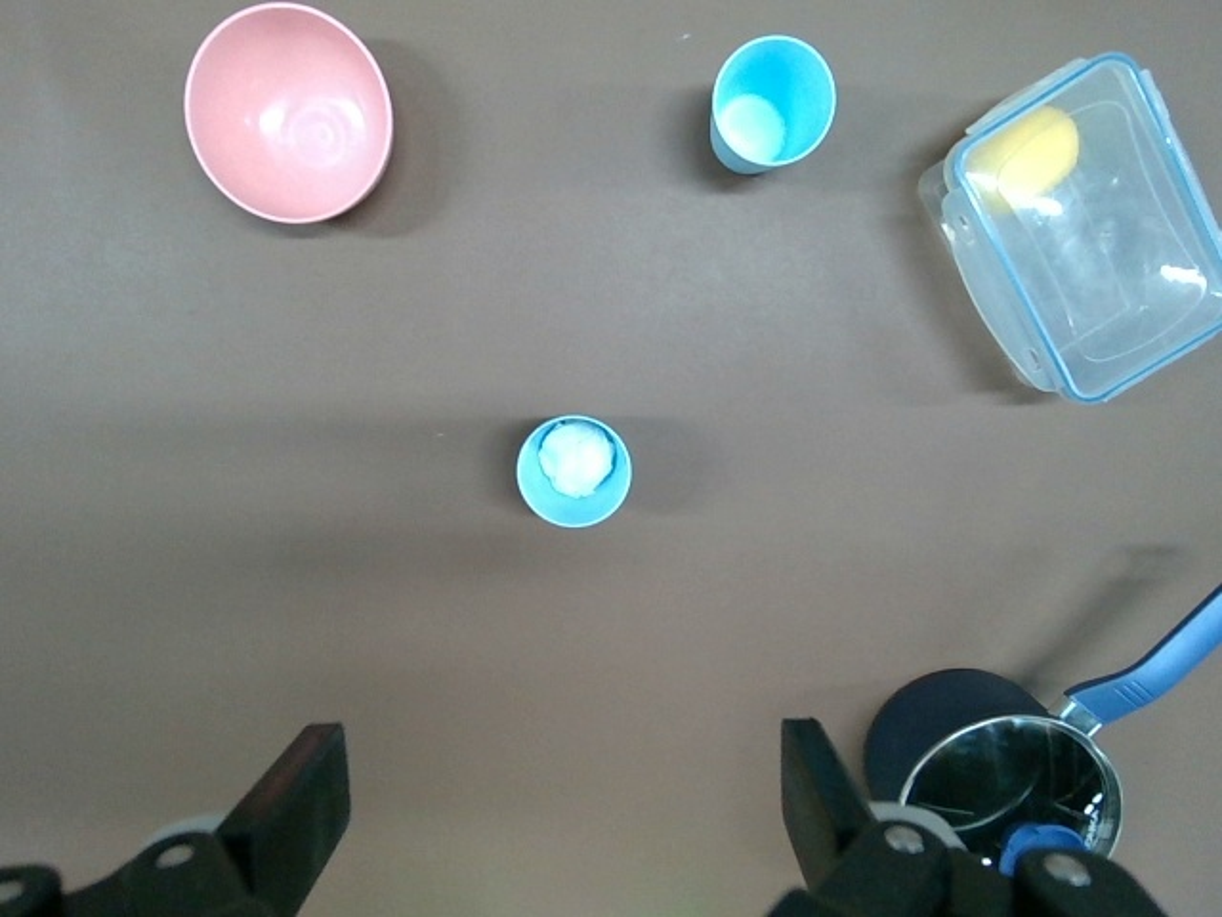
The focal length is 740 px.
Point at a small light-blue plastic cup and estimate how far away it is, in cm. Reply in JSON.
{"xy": [774, 90], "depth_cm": 51.0}
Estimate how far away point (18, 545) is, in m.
0.579
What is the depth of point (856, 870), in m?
0.099
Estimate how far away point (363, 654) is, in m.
0.601
